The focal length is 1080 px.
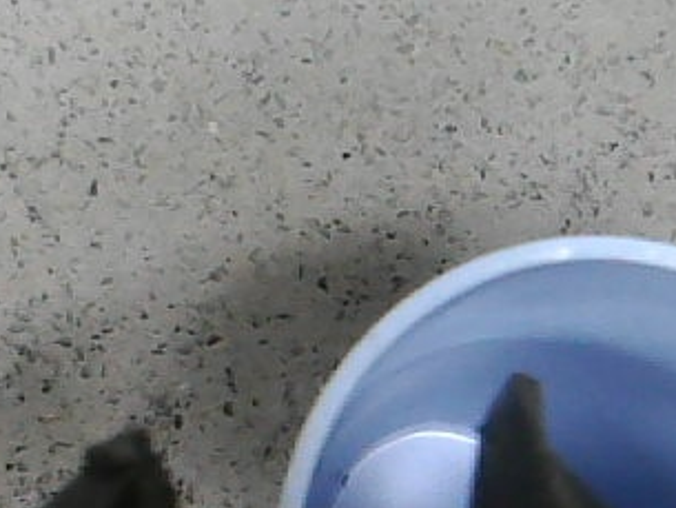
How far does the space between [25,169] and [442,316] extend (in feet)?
0.420

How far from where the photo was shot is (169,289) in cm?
23.0

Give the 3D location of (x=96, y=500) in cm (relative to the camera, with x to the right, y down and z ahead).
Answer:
(-2.3, 2.3, 10.2)

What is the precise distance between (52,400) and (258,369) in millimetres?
42

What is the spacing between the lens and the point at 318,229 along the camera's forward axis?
237 mm

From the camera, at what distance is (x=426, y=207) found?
9.45 inches

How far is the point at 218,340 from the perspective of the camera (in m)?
0.229

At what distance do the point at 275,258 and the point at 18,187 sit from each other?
0.057 meters

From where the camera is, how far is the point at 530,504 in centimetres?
10.9

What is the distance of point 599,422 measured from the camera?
176 mm

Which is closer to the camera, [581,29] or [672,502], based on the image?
[672,502]

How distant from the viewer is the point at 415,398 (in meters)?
0.199

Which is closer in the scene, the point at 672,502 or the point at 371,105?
the point at 672,502

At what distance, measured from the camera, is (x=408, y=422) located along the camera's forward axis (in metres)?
0.220

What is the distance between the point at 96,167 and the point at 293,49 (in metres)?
0.051

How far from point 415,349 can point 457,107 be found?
108mm

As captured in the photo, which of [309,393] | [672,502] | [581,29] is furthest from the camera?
[581,29]

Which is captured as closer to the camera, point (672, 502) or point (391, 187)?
point (672, 502)

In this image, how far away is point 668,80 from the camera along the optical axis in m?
0.253

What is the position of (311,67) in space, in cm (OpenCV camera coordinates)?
(-0.6, -4.2, 24.5)

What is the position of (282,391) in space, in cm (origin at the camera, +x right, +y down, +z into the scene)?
(-1.2, 2.9, 22.7)

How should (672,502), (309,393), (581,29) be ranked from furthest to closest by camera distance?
(581,29), (309,393), (672,502)
